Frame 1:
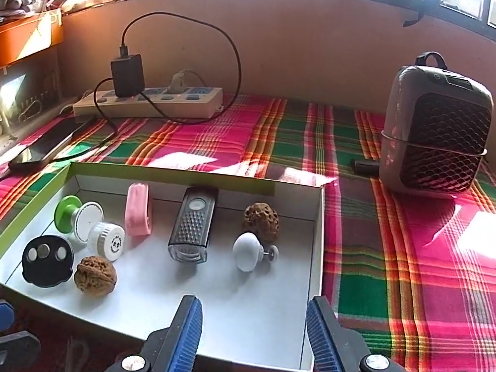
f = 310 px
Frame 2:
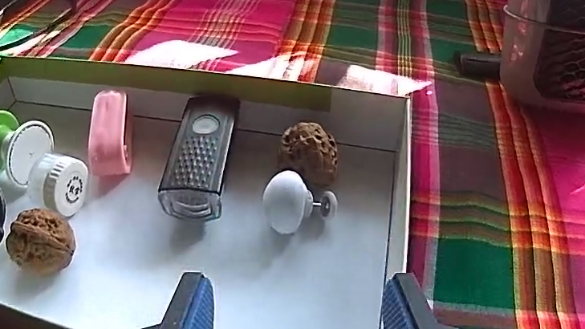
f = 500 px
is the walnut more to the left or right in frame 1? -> left
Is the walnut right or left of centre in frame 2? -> left
